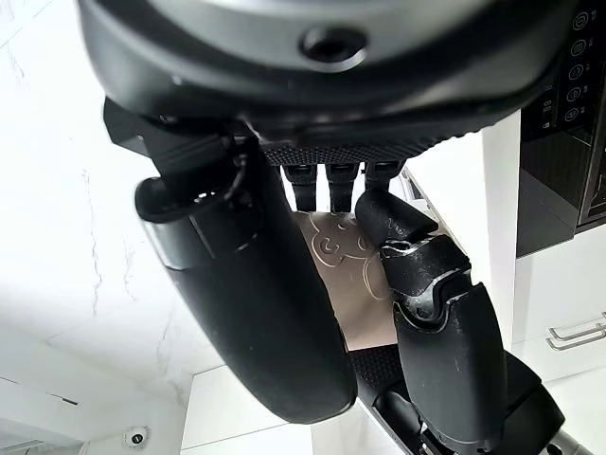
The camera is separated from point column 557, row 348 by 0.80m.
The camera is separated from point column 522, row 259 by 0.50m.
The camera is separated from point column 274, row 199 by 0.07m.
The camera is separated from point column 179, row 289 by 0.07m.
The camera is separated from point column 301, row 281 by 0.08m.
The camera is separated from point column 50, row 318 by 1.04m.
